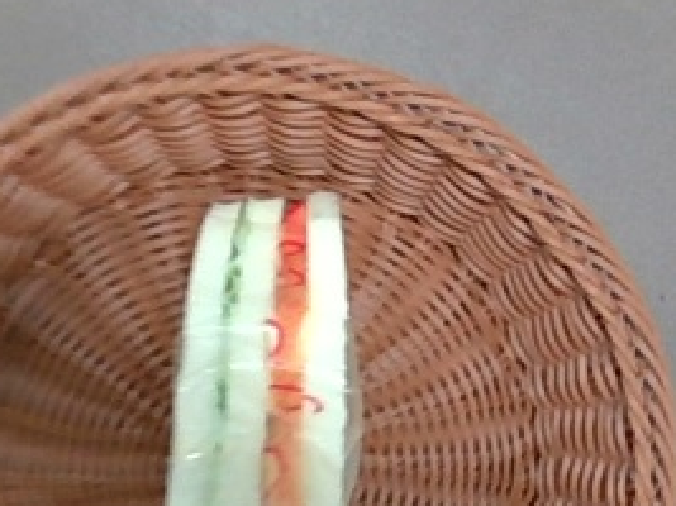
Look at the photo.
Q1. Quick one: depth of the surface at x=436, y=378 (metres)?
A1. 0.363 m

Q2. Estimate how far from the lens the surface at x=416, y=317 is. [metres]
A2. 0.362 m

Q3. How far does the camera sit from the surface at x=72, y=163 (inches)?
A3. 13.0 in

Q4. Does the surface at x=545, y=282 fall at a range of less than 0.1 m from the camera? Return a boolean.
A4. false

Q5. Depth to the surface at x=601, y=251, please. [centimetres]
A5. 32.2 cm

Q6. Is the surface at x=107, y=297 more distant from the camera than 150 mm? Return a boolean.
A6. true

